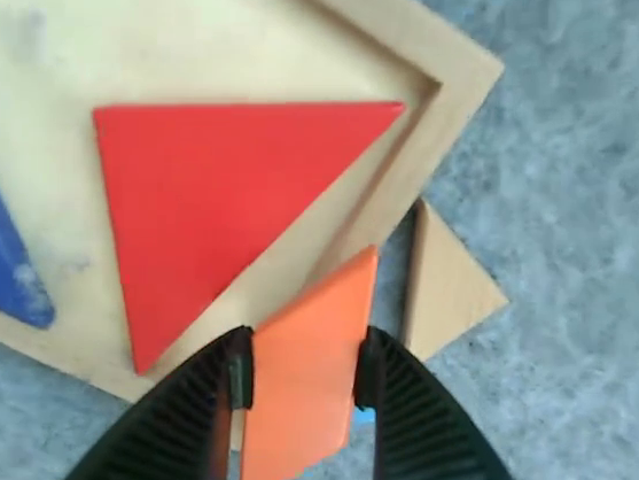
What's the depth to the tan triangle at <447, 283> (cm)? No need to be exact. about 13cm
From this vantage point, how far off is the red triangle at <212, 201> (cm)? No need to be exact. about 12cm
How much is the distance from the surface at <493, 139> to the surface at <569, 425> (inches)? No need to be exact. about 3in
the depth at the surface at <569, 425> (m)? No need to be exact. about 0.15m
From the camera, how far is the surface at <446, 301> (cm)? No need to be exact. about 13cm
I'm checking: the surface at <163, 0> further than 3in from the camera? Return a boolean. true
